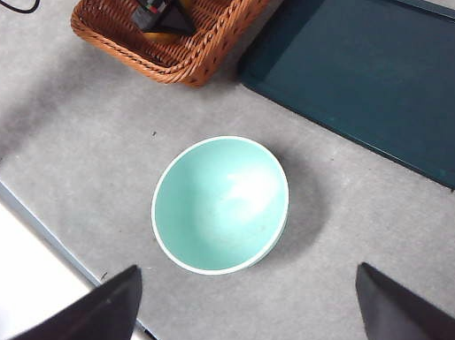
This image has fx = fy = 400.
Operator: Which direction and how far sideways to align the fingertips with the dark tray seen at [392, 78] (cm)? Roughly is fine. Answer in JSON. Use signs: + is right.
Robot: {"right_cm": 14}
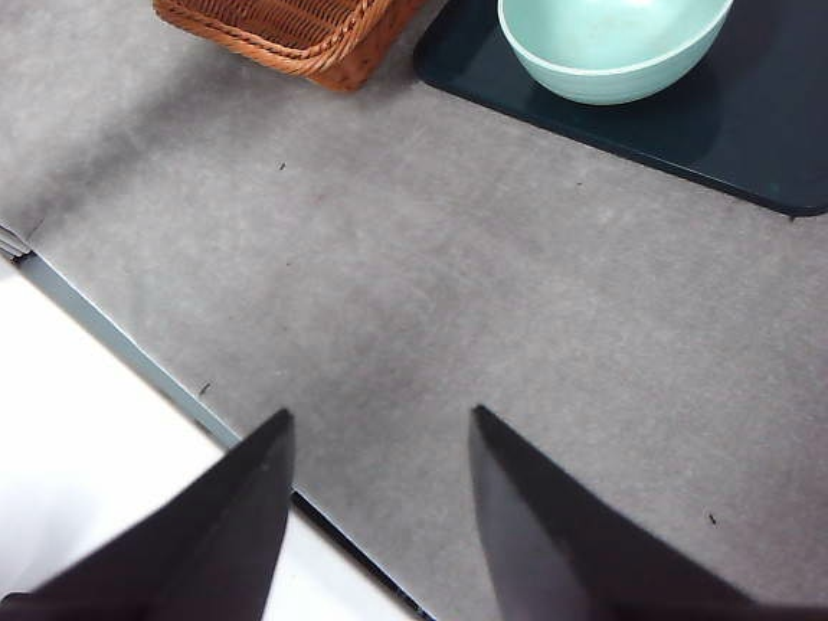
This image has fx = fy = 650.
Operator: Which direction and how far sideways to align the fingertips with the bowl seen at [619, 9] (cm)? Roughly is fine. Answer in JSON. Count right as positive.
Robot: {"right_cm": 14}
